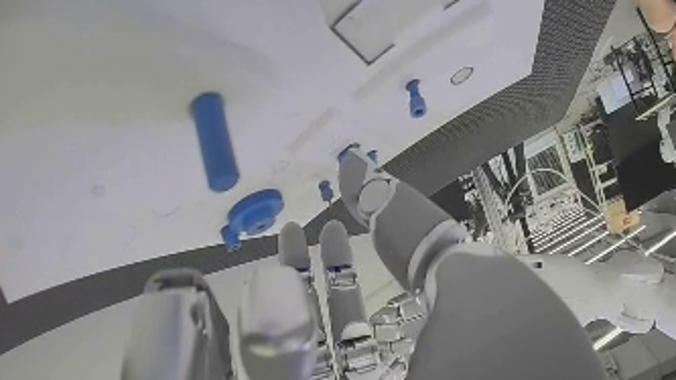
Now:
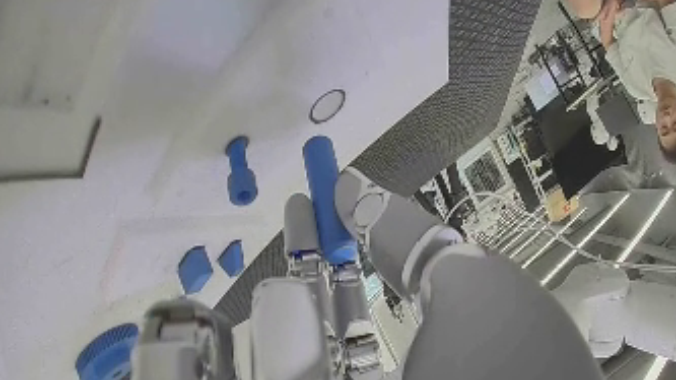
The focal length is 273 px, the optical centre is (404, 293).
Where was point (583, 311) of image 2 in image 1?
[618, 287]
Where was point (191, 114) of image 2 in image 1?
[399, 58]
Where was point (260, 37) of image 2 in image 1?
[444, 31]
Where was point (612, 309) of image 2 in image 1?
[644, 291]
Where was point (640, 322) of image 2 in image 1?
[667, 307]
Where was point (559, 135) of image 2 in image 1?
[626, 143]
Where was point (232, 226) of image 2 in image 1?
[374, 139]
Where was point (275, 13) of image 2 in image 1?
[454, 21]
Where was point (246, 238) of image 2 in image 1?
[375, 154]
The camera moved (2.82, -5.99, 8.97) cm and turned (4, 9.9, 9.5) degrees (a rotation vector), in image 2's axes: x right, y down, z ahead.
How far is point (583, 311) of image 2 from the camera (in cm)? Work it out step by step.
Match in image 1: (618, 287)
Lens distortion: too large to triangulate
Depth ≈ 34.9 cm
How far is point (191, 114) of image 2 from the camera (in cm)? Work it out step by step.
Match in image 1: (399, 58)
Lens distortion: too large to triangulate
Depth ≈ 7.5 cm
